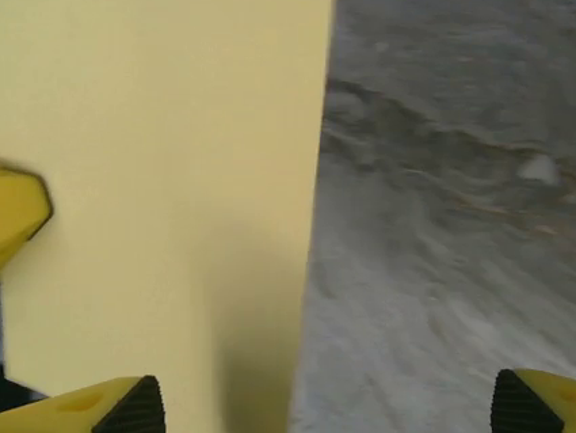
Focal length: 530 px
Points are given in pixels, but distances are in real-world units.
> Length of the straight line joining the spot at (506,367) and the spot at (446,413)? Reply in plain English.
I get 44 mm.
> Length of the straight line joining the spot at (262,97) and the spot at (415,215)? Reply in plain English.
I get 247 mm.
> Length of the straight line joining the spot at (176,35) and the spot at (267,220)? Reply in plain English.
I get 54 mm.
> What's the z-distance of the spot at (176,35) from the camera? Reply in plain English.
Depth: 139 mm.
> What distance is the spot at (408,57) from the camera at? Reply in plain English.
400 mm from the camera.
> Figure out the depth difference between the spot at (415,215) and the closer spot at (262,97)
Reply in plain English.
It's 227 mm farther away.
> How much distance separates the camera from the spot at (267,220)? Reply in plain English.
Maybe 133 mm.
